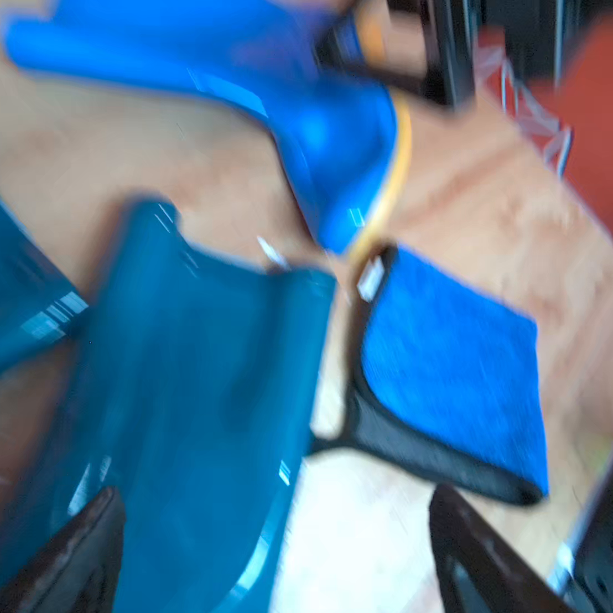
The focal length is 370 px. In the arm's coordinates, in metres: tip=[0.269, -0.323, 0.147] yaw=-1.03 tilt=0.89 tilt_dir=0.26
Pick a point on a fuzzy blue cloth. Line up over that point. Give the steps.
Fuzzy blue cloth: pixel (454, 363)
Where the gripper would land: (197, 474)
Offset right in the picture ≈ 0.181 m
Offset up in the picture ≈ 0.068 m
Picture right, in the arm's axes = (cos(yaw), sin(yaw)) = (cos(-1.03), sin(-1.03)) = (0.515, -0.857)
Picture up, in the arm's axes = (-sin(yaw), cos(yaw)) = (0.857, 0.515)
Move = offset right × picture right + offset up × picture up = 0.181 × (0.515, -0.857) + 0.068 × (0.857, 0.515) = (0.151, -0.120) m
New position = tip + move = (0.269, -0.323) + (0.151, -0.120) = (0.420, -0.443) m
Distance to move = √(0.151² + (-0.120)²) = 0.193 m
Lined up to begin with (within 0.02 m)? 0.193 ≥ 0.02, so no
